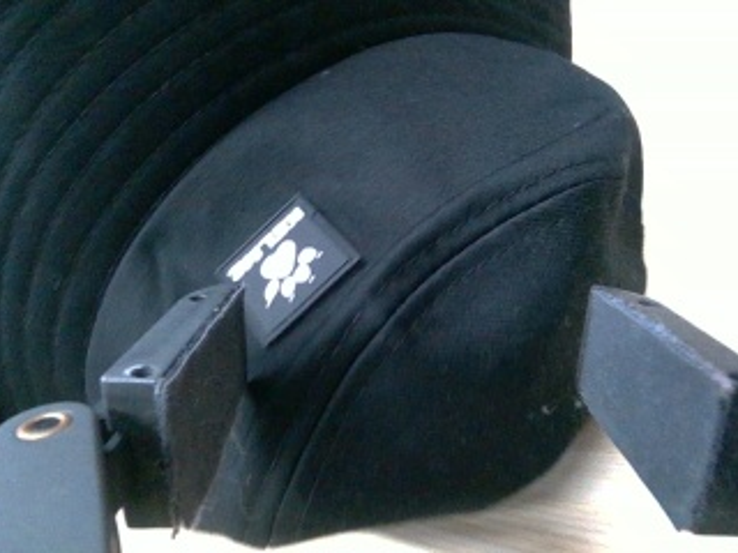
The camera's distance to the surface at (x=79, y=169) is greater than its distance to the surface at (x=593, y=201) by 0.026 m.
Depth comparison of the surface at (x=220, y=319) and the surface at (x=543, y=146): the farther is the surface at (x=543, y=146).
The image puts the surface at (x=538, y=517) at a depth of 0.138 m.
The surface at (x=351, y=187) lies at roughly 0.120 m from the camera.
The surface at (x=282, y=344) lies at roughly 0.116 m from the camera.
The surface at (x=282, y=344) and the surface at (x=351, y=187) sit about 0.040 m from each other.
